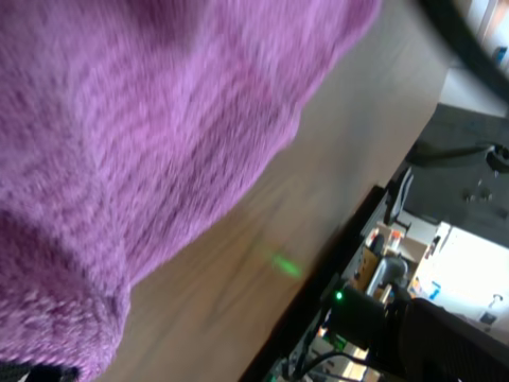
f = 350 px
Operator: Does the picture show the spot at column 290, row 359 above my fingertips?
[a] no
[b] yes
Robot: a
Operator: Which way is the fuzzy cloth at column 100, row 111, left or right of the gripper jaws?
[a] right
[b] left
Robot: b
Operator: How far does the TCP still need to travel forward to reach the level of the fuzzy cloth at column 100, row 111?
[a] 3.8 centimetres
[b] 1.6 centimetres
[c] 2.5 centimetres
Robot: a
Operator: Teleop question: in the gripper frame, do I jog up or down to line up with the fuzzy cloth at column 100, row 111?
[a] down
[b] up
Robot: b
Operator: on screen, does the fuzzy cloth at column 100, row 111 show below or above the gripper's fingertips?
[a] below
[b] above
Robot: b
